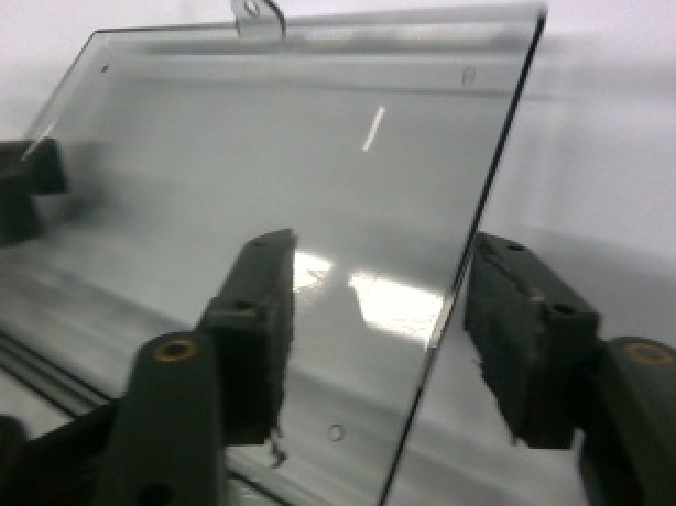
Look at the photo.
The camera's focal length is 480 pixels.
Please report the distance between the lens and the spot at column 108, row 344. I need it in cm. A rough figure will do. 18
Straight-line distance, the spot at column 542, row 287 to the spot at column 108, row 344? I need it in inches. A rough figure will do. 6
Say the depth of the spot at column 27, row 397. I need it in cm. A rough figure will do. 19
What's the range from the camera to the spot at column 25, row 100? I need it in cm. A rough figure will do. 26
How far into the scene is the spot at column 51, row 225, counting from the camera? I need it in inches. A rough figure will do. 9
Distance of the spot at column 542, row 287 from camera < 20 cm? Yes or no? yes
